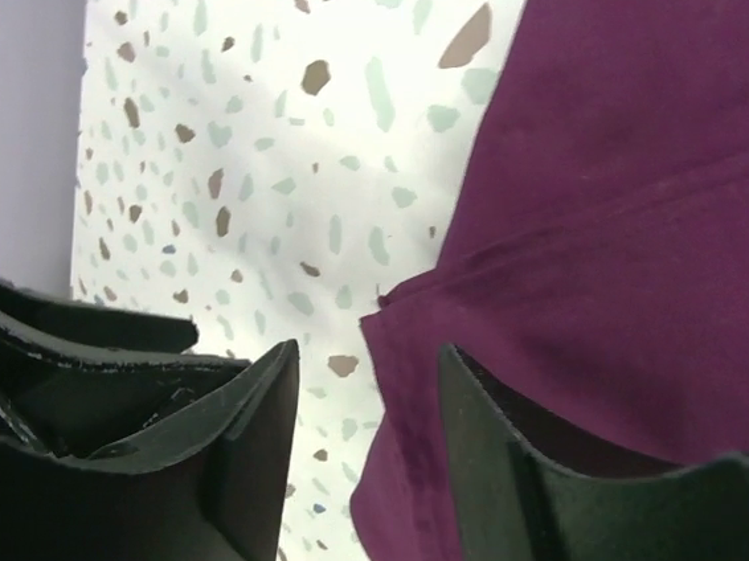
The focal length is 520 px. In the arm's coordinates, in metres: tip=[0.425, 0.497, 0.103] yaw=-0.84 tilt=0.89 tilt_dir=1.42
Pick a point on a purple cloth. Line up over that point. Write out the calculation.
Purple cloth: pixel (609, 274)
Spot straight below the gripper: (442, 320)
Offset right in the image ~ 0.048 m
Offset up in the image ~ 0.020 m
Image right, in the arm's axes = (cos(yaw), sin(yaw)) = (cos(-0.84), sin(-0.84)) = (0.667, -0.745)
Image up, in the arm's axes = (-sin(yaw), cos(yaw)) = (0.745, 0.667)
Move = offset right * image right + offset up * image up = 0.048 * (0.667, -0.745) + 0.020 * (0.745, 0.667) = (0.047, -0.022) m
Goal = tip + move = (0.425, 0.497) + (0.047, -0.022) = (0.472, 0.475) m
Length of the move = sqrt(0.047**2 + (-0.022)**2) = 0.052 m
Already lined up (within 0.02 m)? 0.052 >= 0.02, so no
